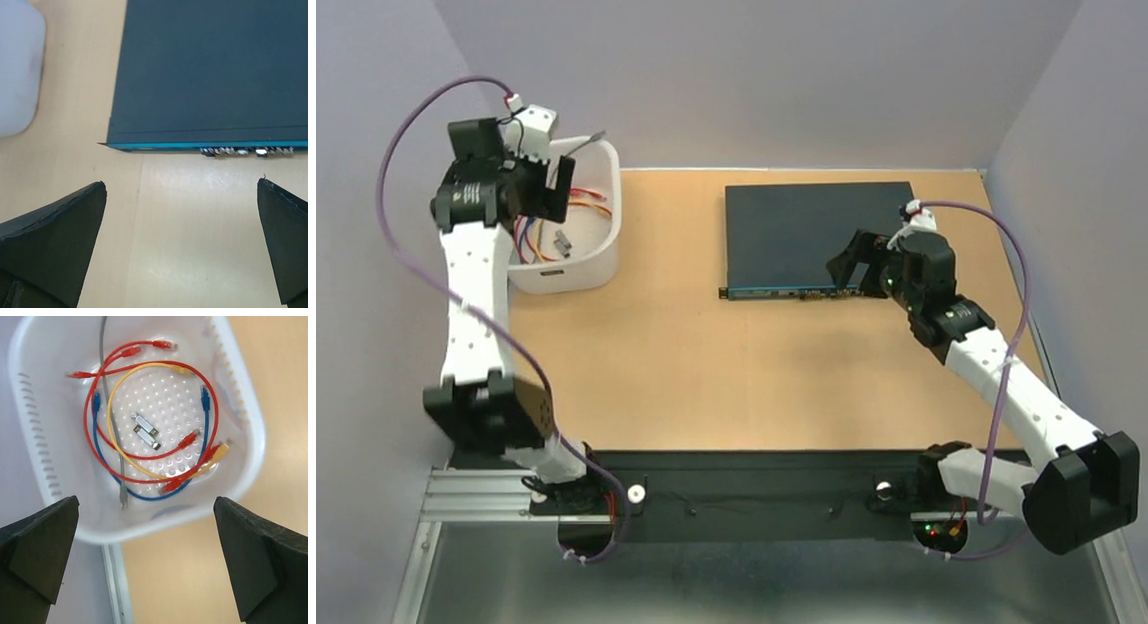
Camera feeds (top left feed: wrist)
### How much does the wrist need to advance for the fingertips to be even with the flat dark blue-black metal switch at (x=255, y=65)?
~7.8 in

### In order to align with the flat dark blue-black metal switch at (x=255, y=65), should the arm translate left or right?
right

